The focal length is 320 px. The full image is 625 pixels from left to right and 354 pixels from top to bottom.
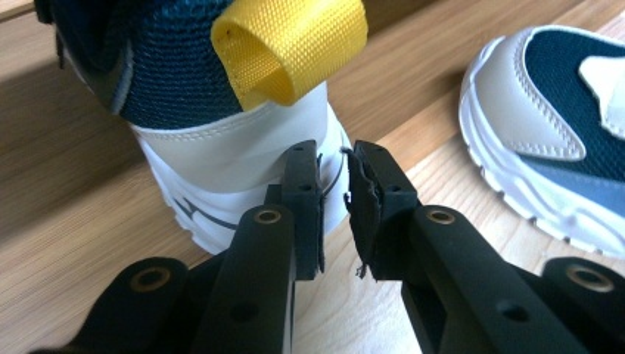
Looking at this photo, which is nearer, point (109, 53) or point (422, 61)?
point (109, 53)

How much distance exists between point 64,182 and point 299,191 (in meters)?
0.133

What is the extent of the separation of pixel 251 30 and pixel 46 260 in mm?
139

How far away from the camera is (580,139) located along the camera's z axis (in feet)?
0.403

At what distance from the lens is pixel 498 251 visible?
15.1 centimetres

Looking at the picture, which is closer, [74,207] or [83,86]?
[74,207]

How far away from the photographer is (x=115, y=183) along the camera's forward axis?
0.494 feet

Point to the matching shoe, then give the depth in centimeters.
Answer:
[560,133], 12.5 centimeters

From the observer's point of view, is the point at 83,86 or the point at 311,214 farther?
the point at 83,86

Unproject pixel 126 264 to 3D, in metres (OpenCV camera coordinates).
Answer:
(-0.080, 0.037, 0.136)

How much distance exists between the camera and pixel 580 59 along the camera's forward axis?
5.21 inches

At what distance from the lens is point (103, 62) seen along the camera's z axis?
0.260 ft

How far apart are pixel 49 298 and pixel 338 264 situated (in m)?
0.120

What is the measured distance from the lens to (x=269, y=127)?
100mm

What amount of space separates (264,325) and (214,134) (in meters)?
0.061

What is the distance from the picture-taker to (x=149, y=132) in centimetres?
9.2

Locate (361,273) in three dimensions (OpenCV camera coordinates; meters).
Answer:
(0.022, 0.043, 0.141)

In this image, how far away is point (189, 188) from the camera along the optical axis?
0.115m
